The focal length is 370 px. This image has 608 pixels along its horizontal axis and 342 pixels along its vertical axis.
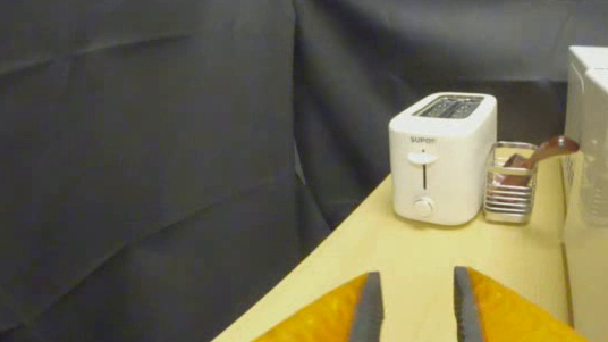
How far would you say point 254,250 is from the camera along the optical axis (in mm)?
875

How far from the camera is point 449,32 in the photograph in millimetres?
698

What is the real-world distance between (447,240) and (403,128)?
0.643 feet

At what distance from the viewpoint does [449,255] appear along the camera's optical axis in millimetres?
458

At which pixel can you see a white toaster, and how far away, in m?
(441, 155), 0.466 m

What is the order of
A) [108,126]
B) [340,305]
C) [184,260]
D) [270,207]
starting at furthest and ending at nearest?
1. [270,207]
2. [184,260]
3. [108,126]
4. [340,305]

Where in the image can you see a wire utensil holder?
(509, 194)

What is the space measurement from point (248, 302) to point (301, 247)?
24.8cm

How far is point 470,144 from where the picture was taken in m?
0.452

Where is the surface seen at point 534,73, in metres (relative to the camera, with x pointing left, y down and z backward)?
(-0.492, -0.233, -0.639)

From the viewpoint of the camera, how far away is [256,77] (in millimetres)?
801

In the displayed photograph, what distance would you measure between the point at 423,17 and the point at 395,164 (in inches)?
17.28

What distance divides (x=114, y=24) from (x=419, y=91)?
683 millimetres

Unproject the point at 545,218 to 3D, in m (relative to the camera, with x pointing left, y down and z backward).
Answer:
(-0.370, 0.102, -0.480)

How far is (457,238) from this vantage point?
0.491 meters

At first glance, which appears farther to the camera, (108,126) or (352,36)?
(352,36)

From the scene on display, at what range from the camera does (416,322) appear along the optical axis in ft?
1.181

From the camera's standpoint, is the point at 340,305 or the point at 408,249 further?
the point at 408,249

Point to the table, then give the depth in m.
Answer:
(424, 251), 0.479 m

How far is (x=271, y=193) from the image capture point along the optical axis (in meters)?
0.895
